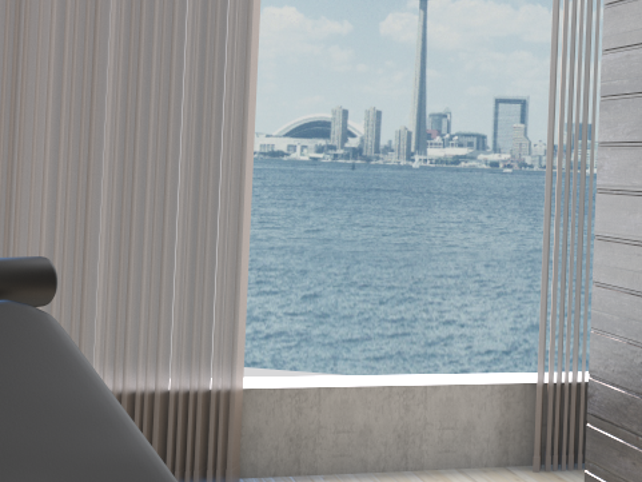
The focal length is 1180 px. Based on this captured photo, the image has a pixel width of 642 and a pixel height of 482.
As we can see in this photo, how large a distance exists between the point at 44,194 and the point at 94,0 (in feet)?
1.79

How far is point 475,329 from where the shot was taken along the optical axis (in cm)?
3279

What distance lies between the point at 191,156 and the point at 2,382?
170cm

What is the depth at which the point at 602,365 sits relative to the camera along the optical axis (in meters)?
3.12

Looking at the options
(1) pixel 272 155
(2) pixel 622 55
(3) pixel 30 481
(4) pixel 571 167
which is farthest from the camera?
(1) pixel 272 155

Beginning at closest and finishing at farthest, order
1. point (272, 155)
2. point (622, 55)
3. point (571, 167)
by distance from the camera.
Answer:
point (622, 55) < point (571, 167) < point (272, 155)

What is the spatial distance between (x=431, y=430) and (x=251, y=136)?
1063 mm

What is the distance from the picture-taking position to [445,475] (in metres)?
3.62

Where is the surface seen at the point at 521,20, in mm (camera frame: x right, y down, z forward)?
(5500, -6067, 32000)

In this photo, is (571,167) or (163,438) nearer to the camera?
(163,438)

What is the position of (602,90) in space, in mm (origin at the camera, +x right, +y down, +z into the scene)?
(762, -407, 3137)

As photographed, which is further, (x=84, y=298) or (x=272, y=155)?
(x=272, y=155)

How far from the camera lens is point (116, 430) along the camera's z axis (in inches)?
68.3

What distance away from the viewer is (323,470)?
361cm

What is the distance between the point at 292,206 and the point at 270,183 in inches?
37.1

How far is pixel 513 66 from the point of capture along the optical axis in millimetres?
32120

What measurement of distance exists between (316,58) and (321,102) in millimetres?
1266

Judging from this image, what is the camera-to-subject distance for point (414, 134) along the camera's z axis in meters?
33.0

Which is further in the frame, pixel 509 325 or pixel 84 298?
pixel 509 325

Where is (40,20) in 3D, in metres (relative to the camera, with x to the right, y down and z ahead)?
(-0.75, -0.60, 3.26)

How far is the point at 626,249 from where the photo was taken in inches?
118

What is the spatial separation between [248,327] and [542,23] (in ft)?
39.5

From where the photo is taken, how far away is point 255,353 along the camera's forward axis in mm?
34680
